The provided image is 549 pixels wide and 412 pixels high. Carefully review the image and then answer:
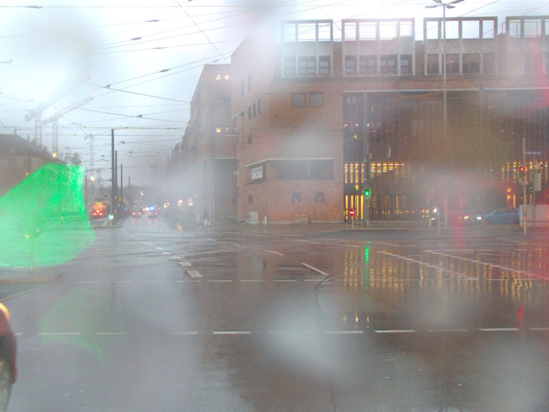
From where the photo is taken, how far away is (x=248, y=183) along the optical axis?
252ft

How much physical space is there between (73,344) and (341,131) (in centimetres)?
6078

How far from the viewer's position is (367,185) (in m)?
58.6

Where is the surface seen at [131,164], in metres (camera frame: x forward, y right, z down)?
(57.16, -12.70, -3.49)

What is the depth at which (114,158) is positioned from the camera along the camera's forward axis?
2241 inches

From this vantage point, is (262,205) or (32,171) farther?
(262,205)

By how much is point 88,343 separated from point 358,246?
1892 cm

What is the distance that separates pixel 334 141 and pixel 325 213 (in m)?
7.09

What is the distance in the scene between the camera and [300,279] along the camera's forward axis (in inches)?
552

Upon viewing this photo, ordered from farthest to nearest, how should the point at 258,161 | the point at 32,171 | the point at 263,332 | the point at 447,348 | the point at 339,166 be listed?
the point at 258,161 > the point at 339,166 > the point at 447,348 > the point at 32,171 > the point at 263,332

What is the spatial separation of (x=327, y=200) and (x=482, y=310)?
2757 centimetres

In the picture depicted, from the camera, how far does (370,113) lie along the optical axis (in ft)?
215

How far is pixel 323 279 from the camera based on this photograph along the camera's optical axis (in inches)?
555

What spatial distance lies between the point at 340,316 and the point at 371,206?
56.9m

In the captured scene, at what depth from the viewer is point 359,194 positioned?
217ft

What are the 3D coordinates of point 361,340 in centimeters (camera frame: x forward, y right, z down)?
(759, 102, 151)

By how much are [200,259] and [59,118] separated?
6836 cm

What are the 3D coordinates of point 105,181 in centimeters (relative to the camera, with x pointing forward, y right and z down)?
(5676, -1487, -207)

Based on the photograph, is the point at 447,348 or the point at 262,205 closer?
the point at 447,348

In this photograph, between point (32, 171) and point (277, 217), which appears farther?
point (277, 217)

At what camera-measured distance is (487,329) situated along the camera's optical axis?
27.1 feet

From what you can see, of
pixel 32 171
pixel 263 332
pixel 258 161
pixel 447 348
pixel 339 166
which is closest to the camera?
pixel 263 332

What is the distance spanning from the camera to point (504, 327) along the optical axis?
842cm
